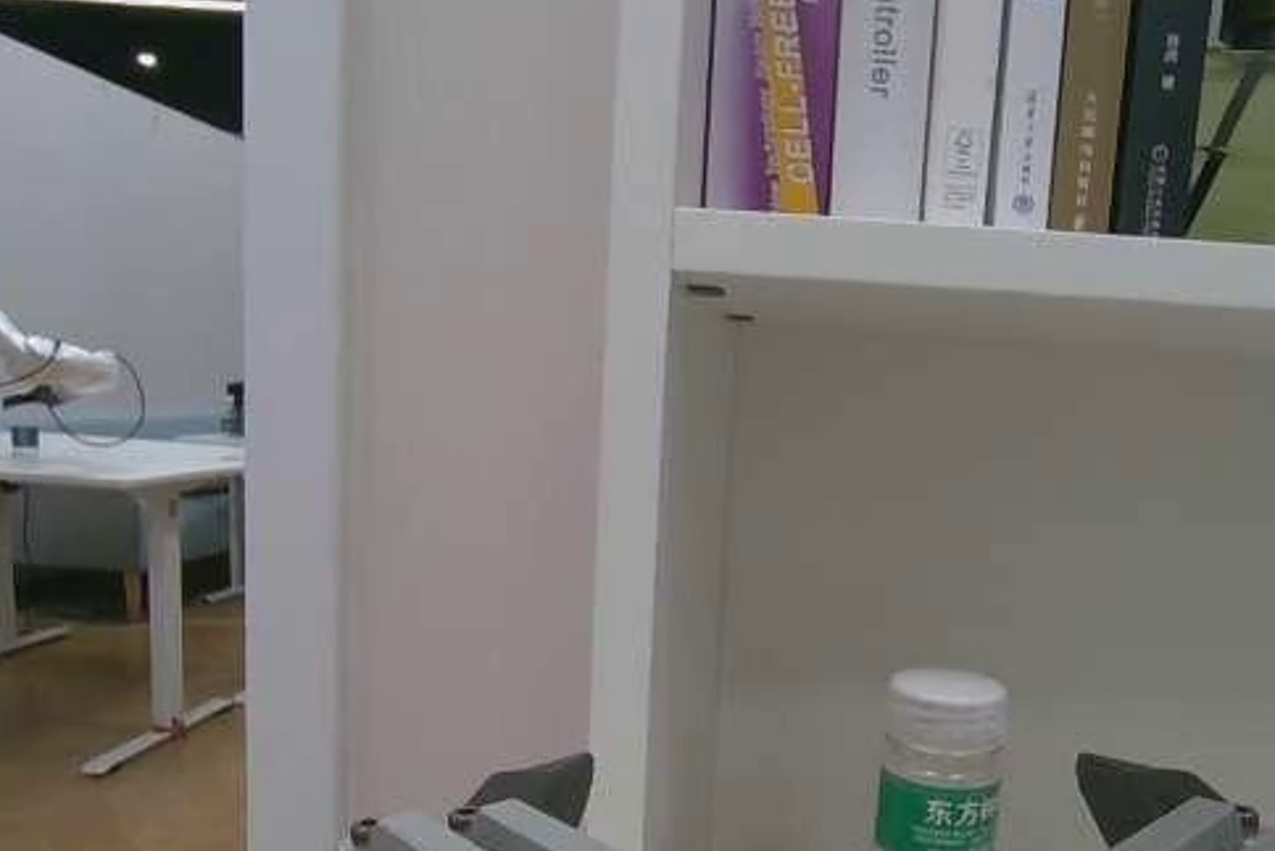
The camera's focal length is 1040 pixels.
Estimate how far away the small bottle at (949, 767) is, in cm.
33.2
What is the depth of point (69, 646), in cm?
329.5
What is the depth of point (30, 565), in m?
3.724
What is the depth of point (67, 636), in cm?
338.1
